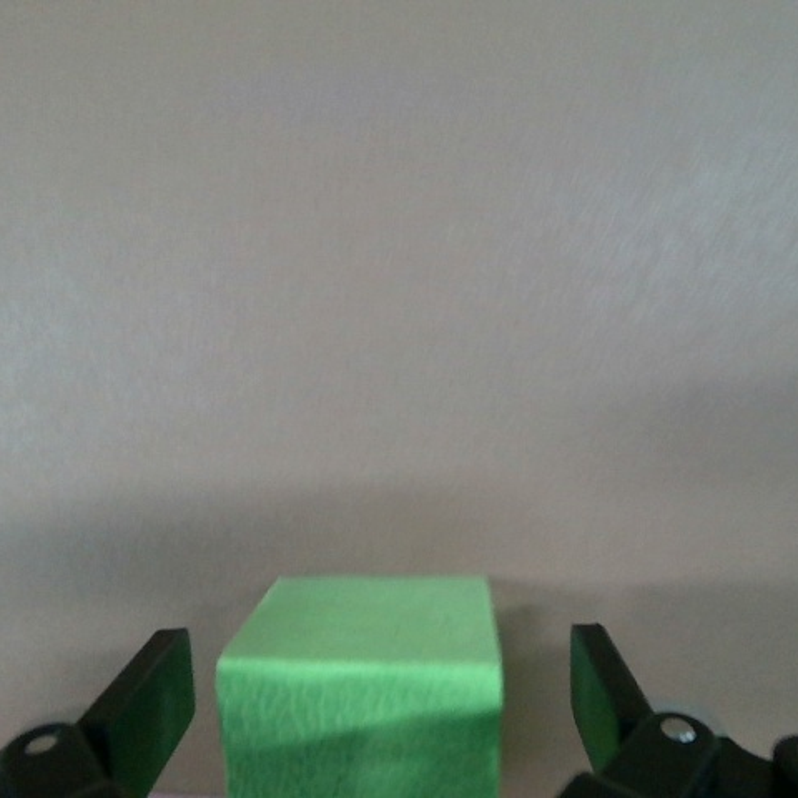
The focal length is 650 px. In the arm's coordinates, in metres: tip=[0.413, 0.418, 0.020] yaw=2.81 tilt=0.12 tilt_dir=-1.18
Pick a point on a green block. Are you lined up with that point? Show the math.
Green block: at (361, 682)
Where the gripper would land: (384, 635)
Error right in the picture: about 0.001 m
Error up in the picture: about 0.004 m
Picture right, in the arm's axes = (cos(yaw), sin(yaw)) = (cos(2.81), sin(2.81)) = (-0.946, 0.326)
Picture up, in the arm's axes = (-sin(yaw), cos(yaw)) = (-0.326, -0.946)
Move = error right * picture right + error up * picture up = 0.001 * (-0.946, 0.326) + 0.004 * (-0.326, -0.946) = (-0.002, -0.003) m
Goal = tip + move = (0.413, 0.418) + (-0.002, -0.003) = (0.411, 0.415) m
Length of the move = sqrt((-0.002)^2 + (-0.003)^2) = 0.004 m
Lined up (within 0.02 m)? 0.004 < 0.02, so yes
